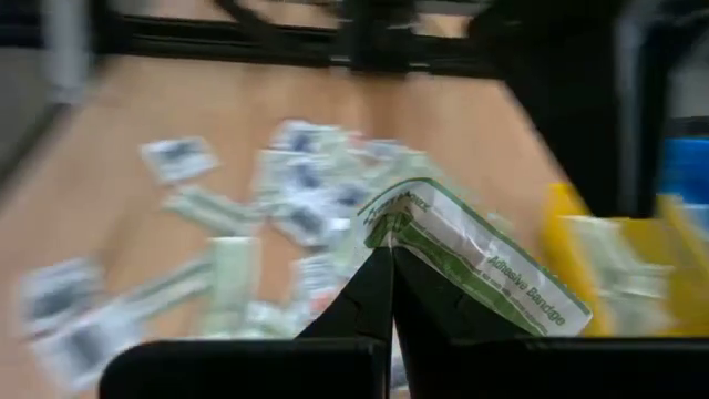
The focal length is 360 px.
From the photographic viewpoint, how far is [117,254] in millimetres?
308

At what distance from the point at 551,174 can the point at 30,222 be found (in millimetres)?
528

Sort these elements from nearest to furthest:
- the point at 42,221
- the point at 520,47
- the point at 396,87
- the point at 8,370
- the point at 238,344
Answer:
the point at 238,344, the point at 520,47, the point at 8,370, the point at 42,221, the point at 396,87

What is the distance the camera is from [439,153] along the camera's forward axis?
416 mm

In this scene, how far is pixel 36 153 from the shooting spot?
0.371 metres

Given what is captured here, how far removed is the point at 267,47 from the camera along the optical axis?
0.482 metres

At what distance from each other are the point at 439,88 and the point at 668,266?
326 mm

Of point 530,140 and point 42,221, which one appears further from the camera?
point 530,140

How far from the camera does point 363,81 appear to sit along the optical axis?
0.493 meters

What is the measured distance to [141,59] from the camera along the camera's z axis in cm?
48.5

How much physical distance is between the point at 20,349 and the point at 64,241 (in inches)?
3.61

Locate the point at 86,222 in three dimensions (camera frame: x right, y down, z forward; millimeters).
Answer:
(-252, 21, 325)

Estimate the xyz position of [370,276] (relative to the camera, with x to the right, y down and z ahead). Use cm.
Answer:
(0.2, 1.8, 8.3)

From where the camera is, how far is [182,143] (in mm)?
392

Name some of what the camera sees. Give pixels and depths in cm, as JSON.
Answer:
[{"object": "green-and-white bandage strip", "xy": [476, 257], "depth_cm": 10.3}]

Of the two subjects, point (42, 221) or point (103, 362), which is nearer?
point (103, 362)

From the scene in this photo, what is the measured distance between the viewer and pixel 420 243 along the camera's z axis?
4.12 inches

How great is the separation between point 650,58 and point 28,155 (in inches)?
20.20
